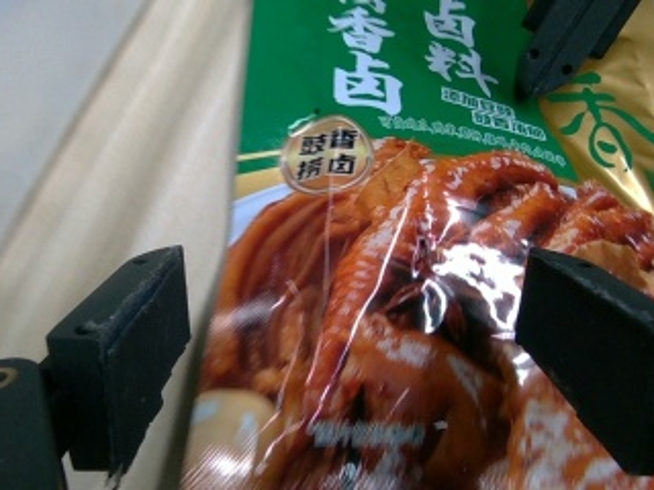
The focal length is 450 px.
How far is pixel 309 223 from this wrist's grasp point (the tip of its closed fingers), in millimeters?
17

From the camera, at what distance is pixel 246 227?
0.116 metres

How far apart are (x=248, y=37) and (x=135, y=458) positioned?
135 millimetres

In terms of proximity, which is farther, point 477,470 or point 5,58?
point 5,58

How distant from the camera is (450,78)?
14.6 centimetres

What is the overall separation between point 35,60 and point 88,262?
7.3 cm

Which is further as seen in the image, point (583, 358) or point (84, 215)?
point (84, 215)

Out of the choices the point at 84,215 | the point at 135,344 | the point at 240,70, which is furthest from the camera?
the point at 240,70

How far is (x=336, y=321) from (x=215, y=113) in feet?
0.259

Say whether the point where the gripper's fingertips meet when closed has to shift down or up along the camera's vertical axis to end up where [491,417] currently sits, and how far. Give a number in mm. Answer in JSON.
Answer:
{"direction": "down", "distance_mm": 33}

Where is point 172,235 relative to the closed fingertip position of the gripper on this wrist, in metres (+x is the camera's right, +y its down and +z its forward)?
(-0.049, -0.010, 0.006)

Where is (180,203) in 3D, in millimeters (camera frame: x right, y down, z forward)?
(-41, -12, 124)

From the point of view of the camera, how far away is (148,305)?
0.072 metres

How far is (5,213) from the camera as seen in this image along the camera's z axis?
114 mm

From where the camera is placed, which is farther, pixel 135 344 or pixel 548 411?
pixel 548 411

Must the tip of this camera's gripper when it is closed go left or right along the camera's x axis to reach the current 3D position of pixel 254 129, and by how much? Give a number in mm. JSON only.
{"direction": "left", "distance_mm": 28}

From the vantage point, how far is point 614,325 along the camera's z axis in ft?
0.236

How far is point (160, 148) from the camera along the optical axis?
13.1 centimetres

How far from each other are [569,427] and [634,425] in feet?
0.092

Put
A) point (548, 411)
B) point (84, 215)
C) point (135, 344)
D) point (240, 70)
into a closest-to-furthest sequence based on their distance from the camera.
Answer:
point (135, 344) < point (548, 411) < point (84, 215) < point (240, 70)

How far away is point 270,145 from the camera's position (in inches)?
4.93

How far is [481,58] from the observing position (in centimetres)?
15.8

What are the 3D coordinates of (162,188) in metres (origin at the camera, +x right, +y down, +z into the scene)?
(-0.047, -0.016, 0.125)

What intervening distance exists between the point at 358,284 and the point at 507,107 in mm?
86

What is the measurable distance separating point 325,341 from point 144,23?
0.127 meters

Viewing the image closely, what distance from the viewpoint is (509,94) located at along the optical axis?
0.152 m

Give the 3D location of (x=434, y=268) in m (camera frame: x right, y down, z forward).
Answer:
(0.026, 0.006, 0.110)
